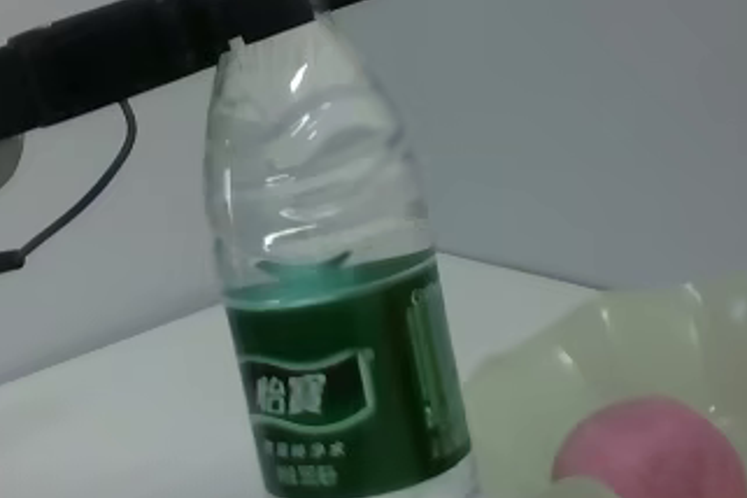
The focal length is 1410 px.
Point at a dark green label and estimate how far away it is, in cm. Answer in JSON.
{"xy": [343, 345], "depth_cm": 35.9}
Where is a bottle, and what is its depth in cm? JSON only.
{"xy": [322, 240], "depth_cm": 35.7}
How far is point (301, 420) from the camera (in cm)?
36.9
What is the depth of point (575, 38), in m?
0.747
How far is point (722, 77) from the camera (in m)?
0.662
